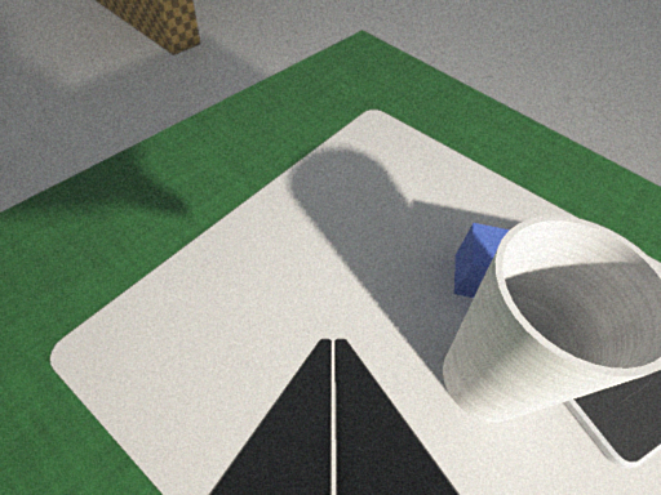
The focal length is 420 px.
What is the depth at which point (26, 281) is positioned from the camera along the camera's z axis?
27.5 centimetres

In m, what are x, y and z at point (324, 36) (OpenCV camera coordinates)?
(-0.026, -0.940, 1.878)

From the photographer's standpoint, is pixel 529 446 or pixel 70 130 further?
pixel 70 130

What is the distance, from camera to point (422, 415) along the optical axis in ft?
0.798

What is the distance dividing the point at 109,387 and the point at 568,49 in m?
2.354

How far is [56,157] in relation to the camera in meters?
1.330

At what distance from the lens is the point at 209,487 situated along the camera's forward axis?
215mm

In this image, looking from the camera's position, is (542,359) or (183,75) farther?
(183,75)

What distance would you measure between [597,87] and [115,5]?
208.3cm

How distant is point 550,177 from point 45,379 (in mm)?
403

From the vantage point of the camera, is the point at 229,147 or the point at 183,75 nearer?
the point at 229,147

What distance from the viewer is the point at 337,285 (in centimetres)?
29.0

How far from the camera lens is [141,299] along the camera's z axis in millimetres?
273

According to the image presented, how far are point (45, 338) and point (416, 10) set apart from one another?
2284mm

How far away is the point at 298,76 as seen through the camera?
43.2cm

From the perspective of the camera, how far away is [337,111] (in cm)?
40.3

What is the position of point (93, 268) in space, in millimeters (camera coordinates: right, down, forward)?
(-160, 14, 284)

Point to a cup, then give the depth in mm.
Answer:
(569,307), 217 mm
